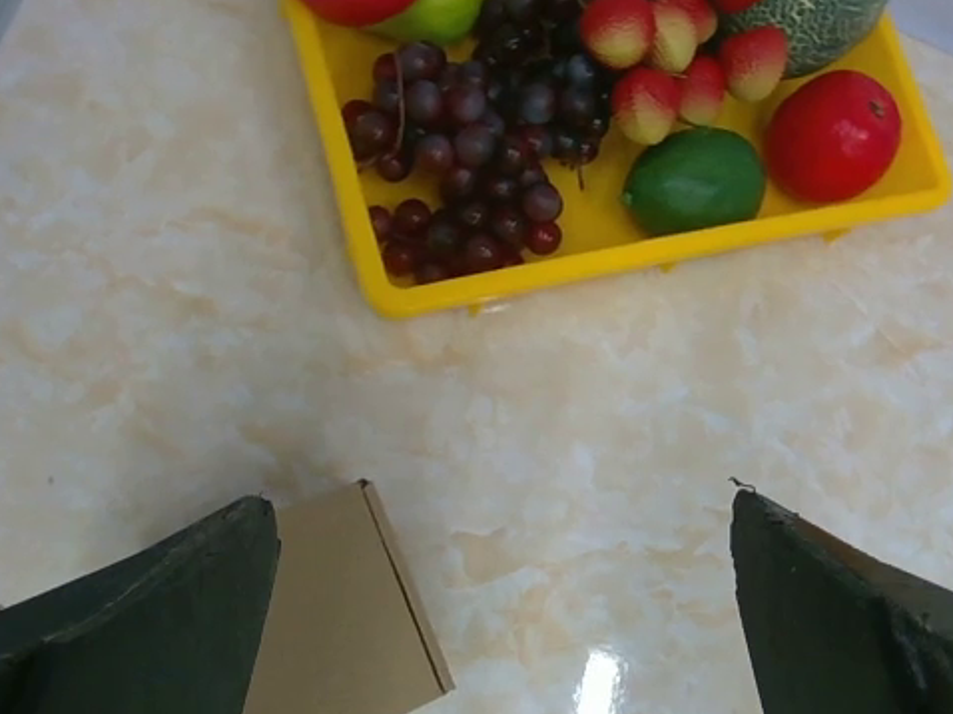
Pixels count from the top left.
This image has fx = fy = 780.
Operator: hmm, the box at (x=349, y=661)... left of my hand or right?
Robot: left
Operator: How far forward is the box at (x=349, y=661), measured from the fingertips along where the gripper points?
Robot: 5.2 centimeters
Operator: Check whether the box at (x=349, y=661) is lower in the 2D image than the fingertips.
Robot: yes
